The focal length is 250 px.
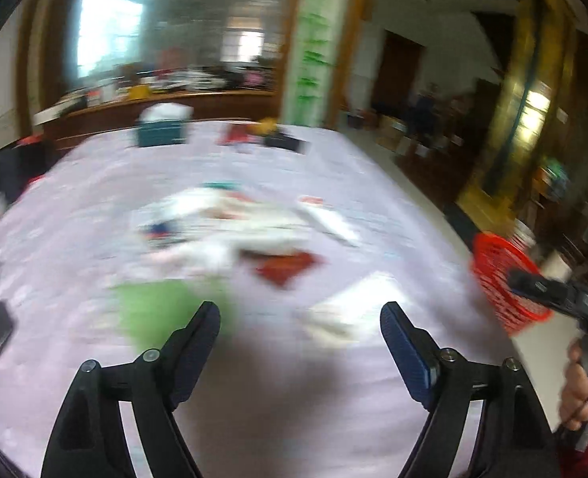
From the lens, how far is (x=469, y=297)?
0.269 meters

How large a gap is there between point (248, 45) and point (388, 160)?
2.584 metres

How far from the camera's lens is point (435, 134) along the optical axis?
2674 mm

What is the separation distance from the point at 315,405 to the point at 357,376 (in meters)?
0.047

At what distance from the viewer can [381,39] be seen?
3.173 meters

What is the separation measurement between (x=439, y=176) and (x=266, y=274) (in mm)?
2798

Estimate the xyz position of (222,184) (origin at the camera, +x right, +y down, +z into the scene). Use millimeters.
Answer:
(-114, -88, 374)

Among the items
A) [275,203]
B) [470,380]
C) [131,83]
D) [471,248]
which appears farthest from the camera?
[471,248]

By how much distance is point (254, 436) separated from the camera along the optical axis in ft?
0.461

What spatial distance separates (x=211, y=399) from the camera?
159 millimetres

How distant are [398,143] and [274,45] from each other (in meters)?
2.828

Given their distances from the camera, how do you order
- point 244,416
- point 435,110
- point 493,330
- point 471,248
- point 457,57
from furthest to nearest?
1. point 457,57
2. point 435,110
3. point 471,248
4. point 493,330
5. point 244,416

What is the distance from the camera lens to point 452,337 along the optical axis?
0.221m

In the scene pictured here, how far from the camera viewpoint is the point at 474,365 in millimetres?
57

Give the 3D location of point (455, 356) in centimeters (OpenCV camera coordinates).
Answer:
(5.6, 4.1, 6.4)

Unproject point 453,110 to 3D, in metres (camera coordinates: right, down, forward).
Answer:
(2.066, -1.681, 2.360)

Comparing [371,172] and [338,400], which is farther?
[371,172]

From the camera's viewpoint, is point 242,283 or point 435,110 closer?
point 242,283

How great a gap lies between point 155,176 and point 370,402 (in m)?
0.484

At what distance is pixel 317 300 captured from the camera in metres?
0.253

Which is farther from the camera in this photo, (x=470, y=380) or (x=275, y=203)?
(x=275, y=203)

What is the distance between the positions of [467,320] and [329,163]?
43.2 centimetres

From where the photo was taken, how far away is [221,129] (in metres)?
0.642
